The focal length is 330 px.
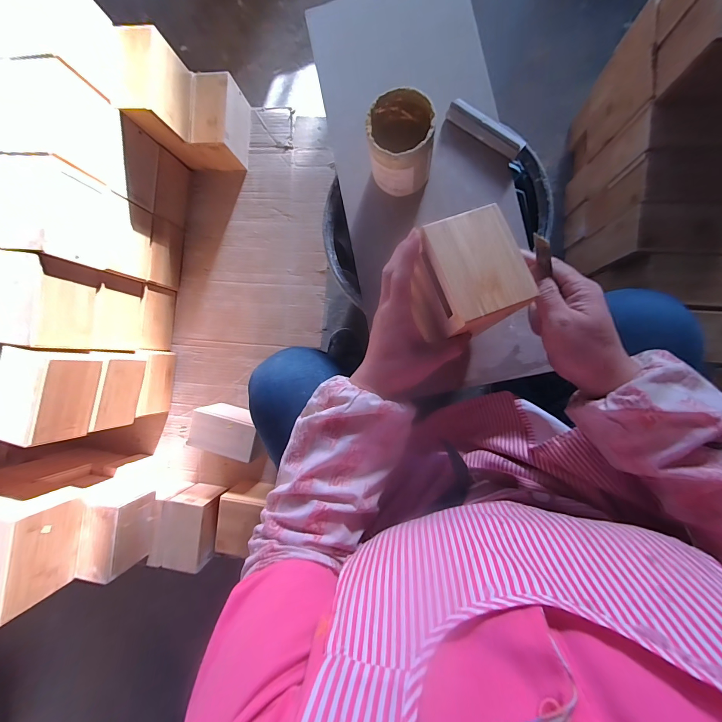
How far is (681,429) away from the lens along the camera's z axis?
0.27 m

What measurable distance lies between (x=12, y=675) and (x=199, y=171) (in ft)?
5.44

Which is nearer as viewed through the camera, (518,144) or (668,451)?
(668,451)

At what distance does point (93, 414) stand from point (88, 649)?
1117mm

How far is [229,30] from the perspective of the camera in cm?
94.3

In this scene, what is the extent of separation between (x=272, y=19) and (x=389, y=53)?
0.74 meters

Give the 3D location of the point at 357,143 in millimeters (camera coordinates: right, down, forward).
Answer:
(-5, -313, 472)

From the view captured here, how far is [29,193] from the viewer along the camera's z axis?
0.49 m

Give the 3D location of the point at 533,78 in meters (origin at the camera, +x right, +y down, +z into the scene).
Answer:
(0.438, -0.716, 0.830)

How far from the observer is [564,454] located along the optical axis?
390 millimetres

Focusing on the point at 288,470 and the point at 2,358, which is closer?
the point at 288,470

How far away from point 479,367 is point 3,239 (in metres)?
0.76

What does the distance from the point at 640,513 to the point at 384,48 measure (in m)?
0.68

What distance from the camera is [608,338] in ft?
0.96

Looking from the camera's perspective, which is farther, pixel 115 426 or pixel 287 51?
pixel 287 51

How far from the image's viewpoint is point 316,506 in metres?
0.33

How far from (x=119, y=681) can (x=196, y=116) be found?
1828mm

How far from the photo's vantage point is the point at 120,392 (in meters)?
0.66

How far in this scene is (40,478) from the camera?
629 millimetres

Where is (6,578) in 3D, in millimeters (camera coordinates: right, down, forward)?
(-540, 332, 499)

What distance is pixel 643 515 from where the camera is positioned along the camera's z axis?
1.147ft

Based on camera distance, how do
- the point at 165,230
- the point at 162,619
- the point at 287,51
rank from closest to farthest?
the point at 165,230
the point at 287,51
the point at 162,619

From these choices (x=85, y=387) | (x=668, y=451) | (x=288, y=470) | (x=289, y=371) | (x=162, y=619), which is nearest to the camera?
(x=668, y=451)
